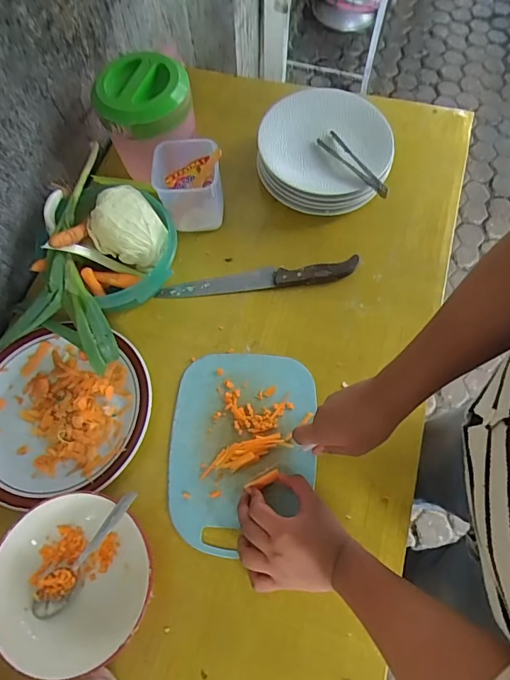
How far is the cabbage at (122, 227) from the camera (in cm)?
59.2
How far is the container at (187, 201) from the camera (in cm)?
65.4
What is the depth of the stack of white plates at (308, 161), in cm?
67.9
